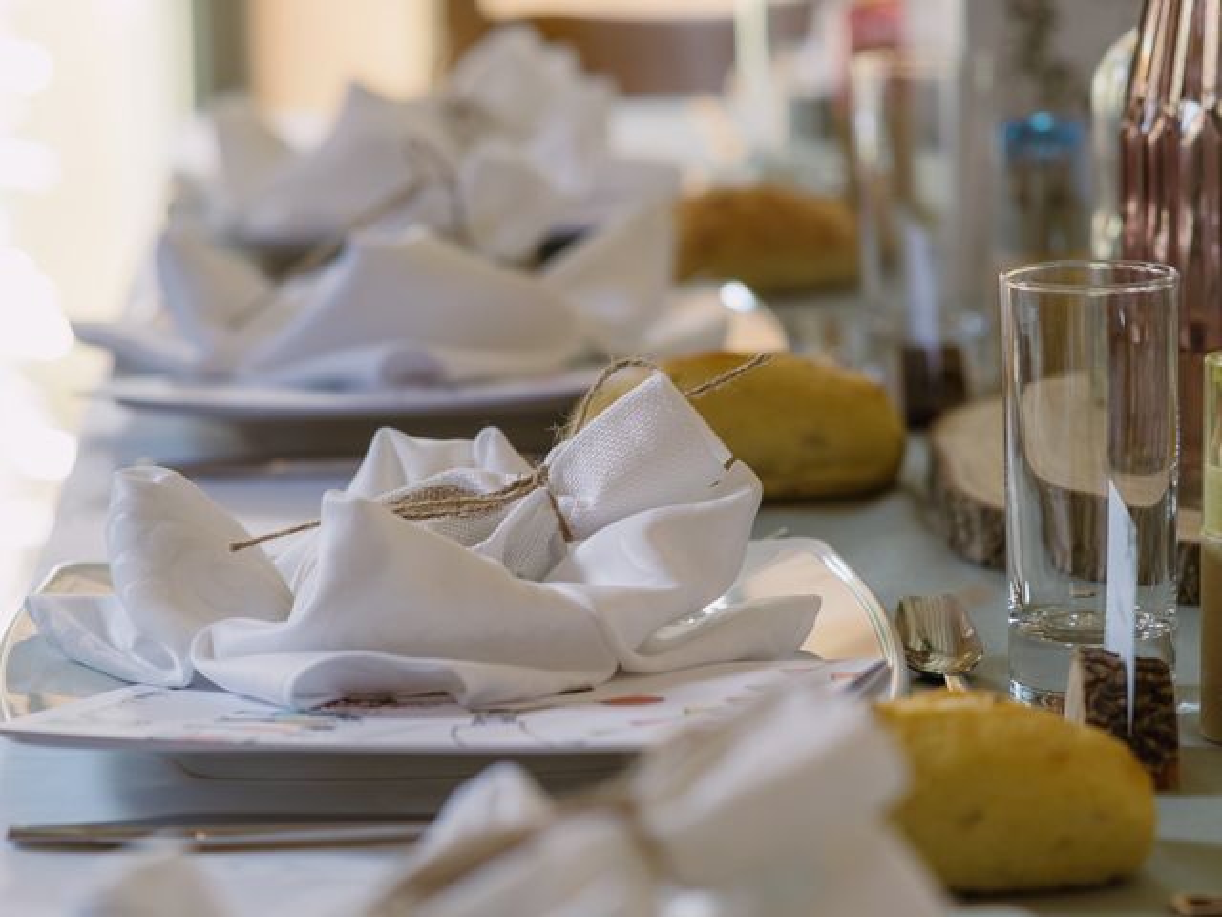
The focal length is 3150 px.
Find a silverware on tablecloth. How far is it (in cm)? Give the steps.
Location: (222, 833)
Edges: (8, 837), (424, 826)
Size in the image = sqrt((424 - 8)**2 + (837 - 826)**2) = 416 px
Real size ~ 10.9 cm
Distance from the camera = focal length * real size / size in the image = 3150 * 10.9 / 416 = 82.5 cm
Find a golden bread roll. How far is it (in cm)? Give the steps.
Location: (793, 421)
Edges: (617, 375), (900, 455)
Size in the image = sqrt((900 - 617)**2 + (455 - 375)**2) = 294 px
Real size ~ 11.2 cm
Distance from the camera = focal length * real size / size in the image = 3150 * 11.2 / 294 = 120.0 cm
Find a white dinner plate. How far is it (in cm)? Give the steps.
Location: (464, 400)
Edges: (104, 394), (779, 325)
Size in the image = sqrt((779 - 104)**2 + (394 - 325)**2) = 679 px
Real size ~ 28.4 cm
Distance from the camera = focal length * real size / size in the image = 3150 * 28.4 / 679 = 131.8 cm
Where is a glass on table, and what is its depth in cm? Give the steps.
Location: (1089, 461)
Edges: (1058, 705), (1096, 262)
Size in the image = sqrt((1096 - 1058)**2 + (705 - 262)**2) = 445 px
Real size ~ 13.1 cm
Distance from the camera = focal length * real size / size in the image = 3150 * 13.1 / 445 = 92.7 cm
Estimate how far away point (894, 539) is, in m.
1.154
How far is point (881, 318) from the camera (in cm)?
155.5
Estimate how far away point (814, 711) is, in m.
0.658
